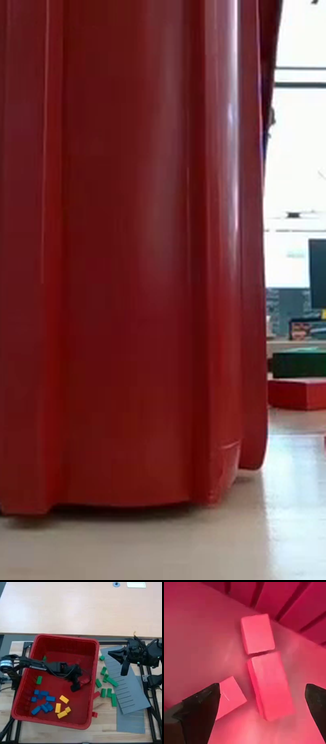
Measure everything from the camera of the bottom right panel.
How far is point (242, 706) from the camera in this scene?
169mm

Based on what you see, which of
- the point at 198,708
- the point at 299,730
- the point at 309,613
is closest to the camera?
the point at 198,708

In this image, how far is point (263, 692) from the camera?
0.145 meters

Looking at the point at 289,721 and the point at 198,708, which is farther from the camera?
the point at 289,721

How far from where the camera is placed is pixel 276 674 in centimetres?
14.9

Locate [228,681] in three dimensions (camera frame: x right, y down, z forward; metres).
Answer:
(-0.018, 0.019, 0.156)

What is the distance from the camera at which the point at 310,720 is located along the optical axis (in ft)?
0.576

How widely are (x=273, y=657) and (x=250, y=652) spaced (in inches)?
0.97

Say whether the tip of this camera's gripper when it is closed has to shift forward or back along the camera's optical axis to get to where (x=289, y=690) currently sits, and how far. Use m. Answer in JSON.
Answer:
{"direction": "forward", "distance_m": 0.039}

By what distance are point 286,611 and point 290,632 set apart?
0.124ft

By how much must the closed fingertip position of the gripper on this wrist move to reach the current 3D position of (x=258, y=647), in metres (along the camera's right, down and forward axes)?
(0.000, -0.036, 0.044)

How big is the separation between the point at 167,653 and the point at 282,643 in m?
0.136

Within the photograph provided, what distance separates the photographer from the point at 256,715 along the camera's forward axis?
6.66 inches

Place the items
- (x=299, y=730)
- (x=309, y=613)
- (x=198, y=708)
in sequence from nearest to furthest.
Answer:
(x=198, y=708) < (x=309, y=613) < (x=299, y=730)

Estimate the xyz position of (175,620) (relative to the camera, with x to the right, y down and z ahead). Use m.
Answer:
(-0.080, -0.048, 0.170)

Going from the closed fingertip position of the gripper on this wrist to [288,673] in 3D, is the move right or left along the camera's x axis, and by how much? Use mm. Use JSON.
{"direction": "right", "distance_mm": 41}

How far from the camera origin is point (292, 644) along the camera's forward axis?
0.185 meters

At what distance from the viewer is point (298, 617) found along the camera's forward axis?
0.510 feet

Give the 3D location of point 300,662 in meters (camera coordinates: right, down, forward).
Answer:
(0.071, -0.001, 0.184)

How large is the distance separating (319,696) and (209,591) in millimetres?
168

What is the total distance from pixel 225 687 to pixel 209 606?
3.91 inches

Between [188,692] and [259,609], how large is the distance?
5.05 inches

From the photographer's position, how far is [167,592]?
0.172m

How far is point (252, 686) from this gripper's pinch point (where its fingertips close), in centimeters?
6.5

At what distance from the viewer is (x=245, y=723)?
0.166 m

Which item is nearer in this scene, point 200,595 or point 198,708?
point 198,708

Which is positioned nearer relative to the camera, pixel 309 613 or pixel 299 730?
pixel 309 613
